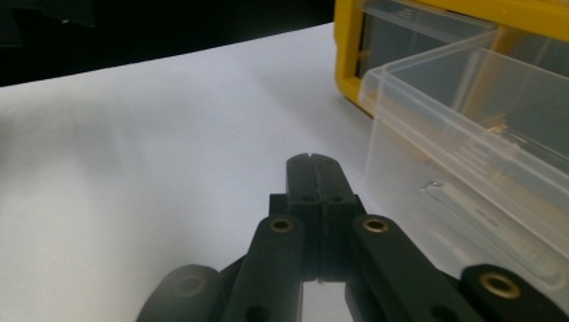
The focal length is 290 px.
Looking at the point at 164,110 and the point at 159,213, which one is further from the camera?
the point at 164,110

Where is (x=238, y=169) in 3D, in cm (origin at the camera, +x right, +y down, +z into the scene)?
(-3.7, 0.7, 23.3)

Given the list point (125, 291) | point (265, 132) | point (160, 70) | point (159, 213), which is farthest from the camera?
point (160, 70)

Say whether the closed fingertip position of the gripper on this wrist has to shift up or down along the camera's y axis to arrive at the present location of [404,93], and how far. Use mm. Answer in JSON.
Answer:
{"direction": "up", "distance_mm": 33}

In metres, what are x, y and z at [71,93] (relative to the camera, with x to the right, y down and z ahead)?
(-0.243, -0.077, 0.330)

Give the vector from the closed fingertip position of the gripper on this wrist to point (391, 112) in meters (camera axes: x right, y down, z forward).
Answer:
(0.036, -0.027, 0.010)

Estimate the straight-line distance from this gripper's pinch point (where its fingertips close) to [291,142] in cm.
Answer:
14.7

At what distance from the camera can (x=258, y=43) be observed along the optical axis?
16.96 inches

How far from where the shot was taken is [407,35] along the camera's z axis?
8.79 inches

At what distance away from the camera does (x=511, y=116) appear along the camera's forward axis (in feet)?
0.576

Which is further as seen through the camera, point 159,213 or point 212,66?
point 212,66

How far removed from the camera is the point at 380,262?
5.8 centimetres

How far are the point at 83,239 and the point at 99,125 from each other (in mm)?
137

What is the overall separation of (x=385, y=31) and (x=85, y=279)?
10.88 inches

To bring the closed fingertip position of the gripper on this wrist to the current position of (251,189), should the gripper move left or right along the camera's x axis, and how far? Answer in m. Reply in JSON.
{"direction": "left", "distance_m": 0.033}

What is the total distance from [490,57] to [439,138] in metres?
0.096

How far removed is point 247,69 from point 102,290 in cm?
28.4

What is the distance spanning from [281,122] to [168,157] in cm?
10.6

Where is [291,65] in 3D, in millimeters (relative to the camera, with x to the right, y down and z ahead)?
(10, -122, 373)

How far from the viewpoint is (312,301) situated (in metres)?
0.157

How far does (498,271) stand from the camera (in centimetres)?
5.8

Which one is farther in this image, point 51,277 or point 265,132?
point 265,132

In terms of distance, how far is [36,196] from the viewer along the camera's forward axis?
216 mm

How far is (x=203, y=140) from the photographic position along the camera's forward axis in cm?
26.2

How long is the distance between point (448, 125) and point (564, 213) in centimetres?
3.9

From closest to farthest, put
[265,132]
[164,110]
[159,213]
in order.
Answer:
1. [159,213]
2. [265,132]
3. [164,110]

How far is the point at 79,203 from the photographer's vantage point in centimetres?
21.0
